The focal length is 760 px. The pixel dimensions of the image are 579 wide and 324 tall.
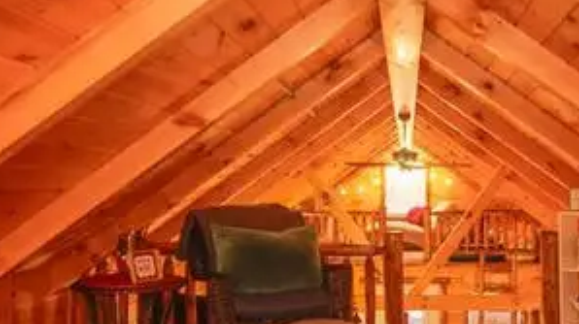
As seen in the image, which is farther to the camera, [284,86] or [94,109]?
[284,86]

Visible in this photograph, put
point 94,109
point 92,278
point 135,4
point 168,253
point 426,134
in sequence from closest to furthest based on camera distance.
point 135,4 < point 94,109 < point 92,278 < point 168,253 < point 426,134

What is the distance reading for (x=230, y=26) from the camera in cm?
323

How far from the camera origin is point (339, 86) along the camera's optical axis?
16.2 feet

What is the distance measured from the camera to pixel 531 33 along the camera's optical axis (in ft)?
10.6

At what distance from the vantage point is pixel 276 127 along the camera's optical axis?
5.11 meters

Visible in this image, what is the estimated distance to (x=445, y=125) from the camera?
7.64 m

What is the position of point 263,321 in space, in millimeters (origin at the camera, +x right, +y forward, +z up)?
(-129, 4229, -865)

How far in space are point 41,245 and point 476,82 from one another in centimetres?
247

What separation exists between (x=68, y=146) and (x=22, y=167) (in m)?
0.19

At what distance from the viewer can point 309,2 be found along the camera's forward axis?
3456 mm

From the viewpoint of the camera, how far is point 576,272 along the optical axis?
187 inches

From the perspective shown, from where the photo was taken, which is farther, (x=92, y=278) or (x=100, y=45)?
(x=92, y=278)

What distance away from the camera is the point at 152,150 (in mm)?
3580

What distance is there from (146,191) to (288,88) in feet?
4.08

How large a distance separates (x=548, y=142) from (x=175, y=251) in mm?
2346

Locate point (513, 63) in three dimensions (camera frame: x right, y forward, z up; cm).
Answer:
(102, 337, 45)

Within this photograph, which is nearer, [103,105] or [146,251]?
[103,105]

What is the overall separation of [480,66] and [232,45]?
1.64 meters

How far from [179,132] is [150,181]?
4.64 feet

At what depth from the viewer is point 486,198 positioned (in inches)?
297

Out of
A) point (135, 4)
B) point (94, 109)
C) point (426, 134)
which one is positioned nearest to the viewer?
point (135, 4)

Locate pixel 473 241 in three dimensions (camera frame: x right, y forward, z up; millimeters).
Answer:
(2268, 9214, -984)
